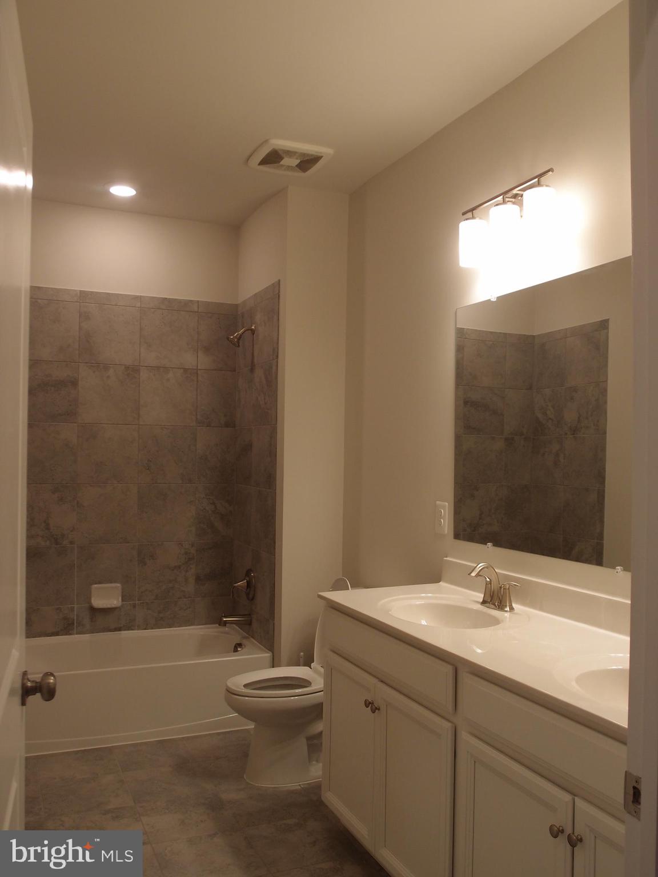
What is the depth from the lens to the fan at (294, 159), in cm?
341.5
